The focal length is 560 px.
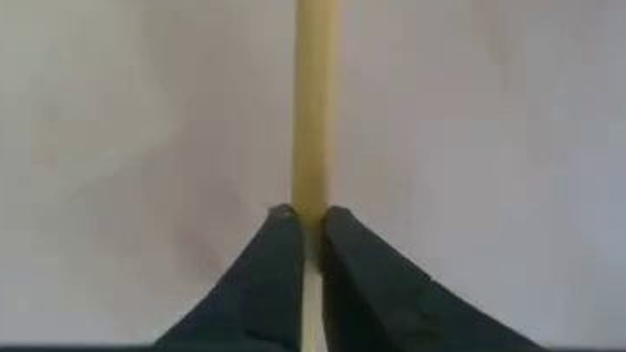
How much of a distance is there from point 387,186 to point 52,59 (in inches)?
4.01

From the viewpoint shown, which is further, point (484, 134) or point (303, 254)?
point (484, 134)

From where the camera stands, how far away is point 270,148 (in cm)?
15.9

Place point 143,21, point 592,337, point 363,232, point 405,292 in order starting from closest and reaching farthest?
point 405,292 → point 363,232 → point 143,21 → point 592,337

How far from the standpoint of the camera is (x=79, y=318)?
0.15 meters

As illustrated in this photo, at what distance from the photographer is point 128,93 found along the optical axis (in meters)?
0.14

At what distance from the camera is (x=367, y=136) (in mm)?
166

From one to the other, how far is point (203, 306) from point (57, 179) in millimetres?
97

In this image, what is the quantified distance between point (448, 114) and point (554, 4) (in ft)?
0.15

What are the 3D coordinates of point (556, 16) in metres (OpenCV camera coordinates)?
(0.072, -0.048, 0.172)

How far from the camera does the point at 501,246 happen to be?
0.19 metres

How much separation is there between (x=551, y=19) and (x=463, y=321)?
13.3 centimetres

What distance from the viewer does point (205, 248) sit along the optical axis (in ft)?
0.53

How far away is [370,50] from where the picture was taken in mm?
160

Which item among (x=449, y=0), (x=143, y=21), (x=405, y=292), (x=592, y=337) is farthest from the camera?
(x=592, y=337)

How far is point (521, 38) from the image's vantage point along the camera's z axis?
0.561 ft

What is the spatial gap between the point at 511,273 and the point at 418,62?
0.08 metres

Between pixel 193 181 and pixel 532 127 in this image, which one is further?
pixel 532 127

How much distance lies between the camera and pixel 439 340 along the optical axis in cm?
6.3

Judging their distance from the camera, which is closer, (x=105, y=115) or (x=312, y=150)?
(x=312, y=150)

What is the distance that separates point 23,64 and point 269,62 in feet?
0.21

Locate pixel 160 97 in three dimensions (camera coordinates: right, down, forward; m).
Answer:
(-0.042, -0.022, 0.147)

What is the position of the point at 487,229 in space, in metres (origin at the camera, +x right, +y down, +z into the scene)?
(0.054, 0.017, 0.183)
